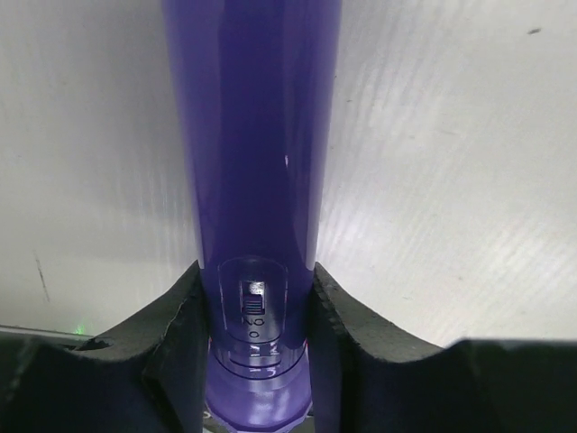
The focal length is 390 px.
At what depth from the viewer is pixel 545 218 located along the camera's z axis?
0.157m

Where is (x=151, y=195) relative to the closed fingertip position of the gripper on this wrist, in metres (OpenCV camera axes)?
(-0.044, -0.028, 0.002)

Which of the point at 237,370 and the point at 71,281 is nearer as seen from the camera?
the point at 237,370

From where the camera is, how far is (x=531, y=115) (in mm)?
130

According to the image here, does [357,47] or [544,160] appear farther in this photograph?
[544,160]

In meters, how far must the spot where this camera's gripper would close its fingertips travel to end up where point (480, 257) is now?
0.097

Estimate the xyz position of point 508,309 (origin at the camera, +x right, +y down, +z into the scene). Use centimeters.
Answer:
(10.9, 4.6, 19.5)

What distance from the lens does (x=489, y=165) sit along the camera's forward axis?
0.465 ft

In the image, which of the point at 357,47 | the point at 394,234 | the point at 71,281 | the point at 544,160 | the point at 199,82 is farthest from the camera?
the point at 71,281

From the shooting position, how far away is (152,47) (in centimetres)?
11.5

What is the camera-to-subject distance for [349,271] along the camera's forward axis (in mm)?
177

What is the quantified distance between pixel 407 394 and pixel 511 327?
190mm

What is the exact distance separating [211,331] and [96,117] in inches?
3.28

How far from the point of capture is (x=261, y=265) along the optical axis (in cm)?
9.5

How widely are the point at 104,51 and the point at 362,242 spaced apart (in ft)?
0.390

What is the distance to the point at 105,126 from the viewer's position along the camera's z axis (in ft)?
0.432

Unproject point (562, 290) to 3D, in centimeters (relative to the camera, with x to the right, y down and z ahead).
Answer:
(12.8, 3.5, 18.5)

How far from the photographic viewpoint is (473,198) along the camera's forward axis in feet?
0.497

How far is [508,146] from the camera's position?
137mm

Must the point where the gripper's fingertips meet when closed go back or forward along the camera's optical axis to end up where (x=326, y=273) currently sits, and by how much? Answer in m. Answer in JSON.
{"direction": "back", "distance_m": 0.026}

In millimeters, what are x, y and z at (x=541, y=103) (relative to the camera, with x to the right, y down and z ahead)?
(81, -36, 127)

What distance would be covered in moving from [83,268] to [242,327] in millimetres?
113

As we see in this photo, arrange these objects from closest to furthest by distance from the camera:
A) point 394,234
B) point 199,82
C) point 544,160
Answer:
point 199,82 → point 544,160 → point 394,234

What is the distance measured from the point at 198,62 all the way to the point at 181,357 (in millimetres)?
54

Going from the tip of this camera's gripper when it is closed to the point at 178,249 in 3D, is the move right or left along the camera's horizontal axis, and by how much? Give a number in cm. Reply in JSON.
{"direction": "left", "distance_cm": 3.9}

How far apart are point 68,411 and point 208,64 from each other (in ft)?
0.183

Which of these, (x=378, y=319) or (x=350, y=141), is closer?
(x=378, y=319)
